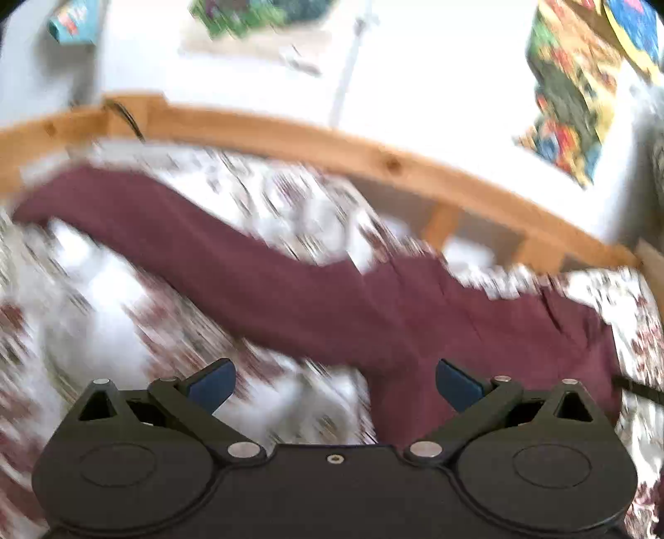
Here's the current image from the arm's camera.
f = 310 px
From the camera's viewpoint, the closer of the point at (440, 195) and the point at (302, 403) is the point at (302, 403).
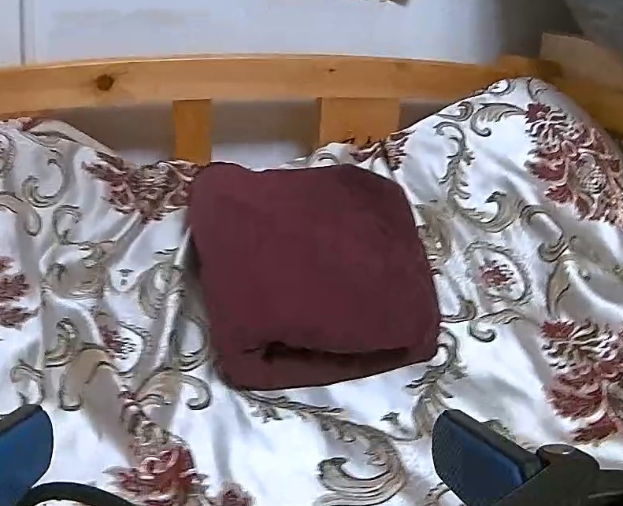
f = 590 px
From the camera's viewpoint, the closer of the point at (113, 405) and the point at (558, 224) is the point at (113, 405).
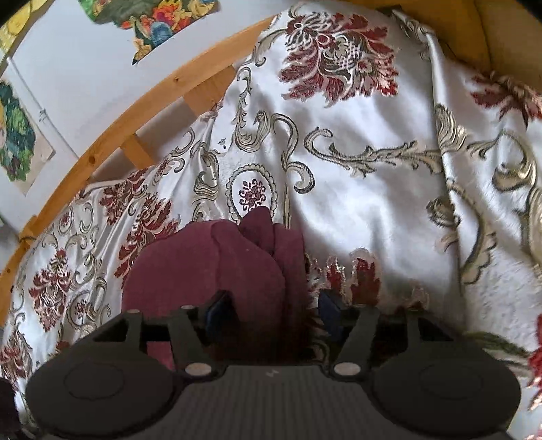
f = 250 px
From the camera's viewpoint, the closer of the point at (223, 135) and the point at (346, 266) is the point at (346, 266).
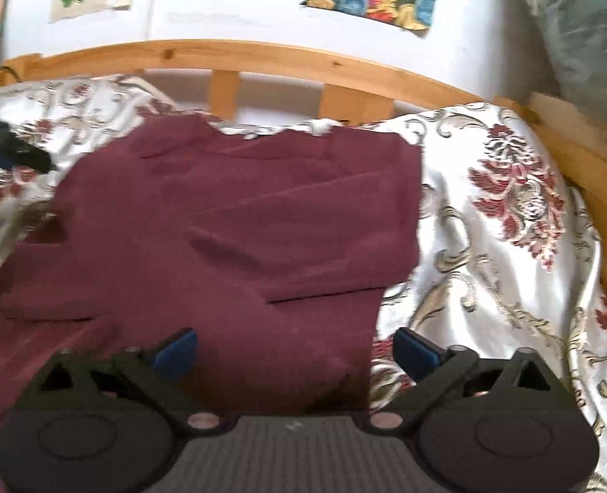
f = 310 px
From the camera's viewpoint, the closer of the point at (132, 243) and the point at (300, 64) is the point at (132, 243).
